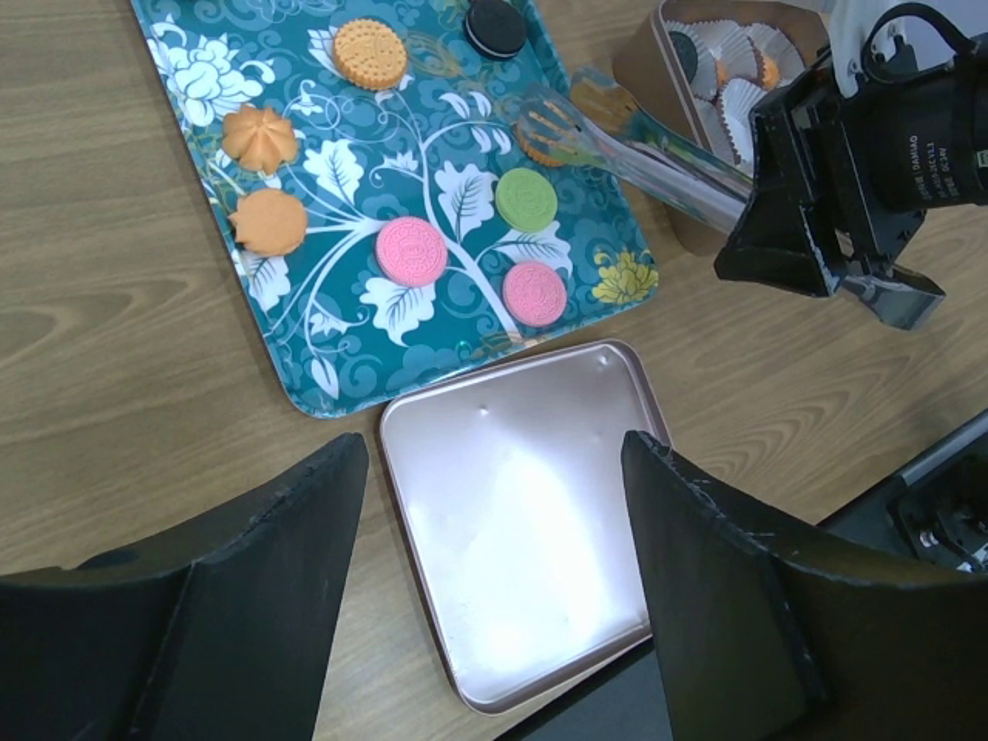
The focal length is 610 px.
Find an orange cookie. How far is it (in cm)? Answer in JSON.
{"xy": [368, 50], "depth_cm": 38.6}
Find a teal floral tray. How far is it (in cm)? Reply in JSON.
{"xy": [423, 147], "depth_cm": 39.6}
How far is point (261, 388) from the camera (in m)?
0.33
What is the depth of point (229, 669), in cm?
7.6
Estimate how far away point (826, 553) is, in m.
0.08
